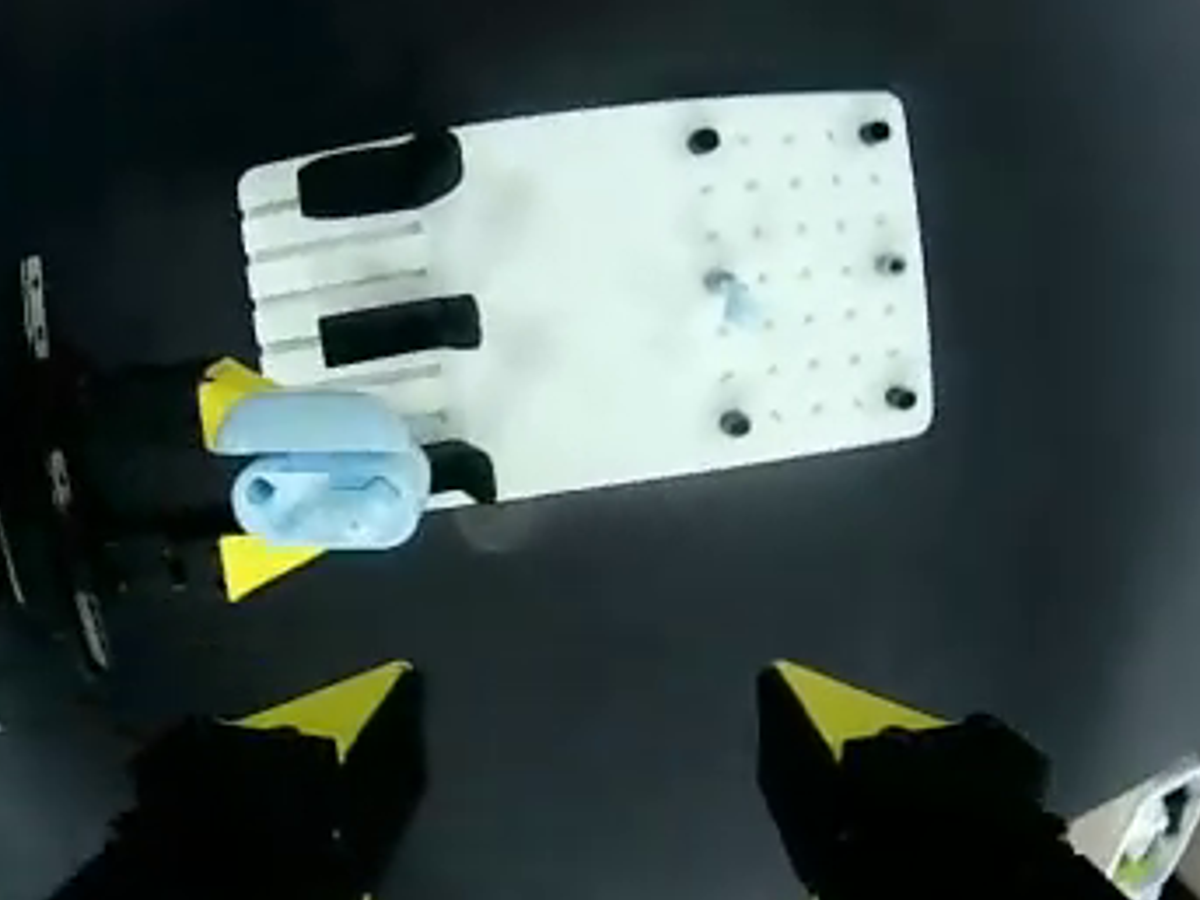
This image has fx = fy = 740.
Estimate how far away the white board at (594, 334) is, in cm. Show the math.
Actual size ≈ 15.8 cm
Edges: (566, 112), (614, 484)
Size in the image = √((614 - 566)² + (484 - 112)²) = 375 px
Depth = focal length × actual size / size in the image = 740 × 15.8 / 375 = 31.2 cm
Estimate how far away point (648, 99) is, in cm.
29.7
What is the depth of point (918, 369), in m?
0.323
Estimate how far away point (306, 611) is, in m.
0.318
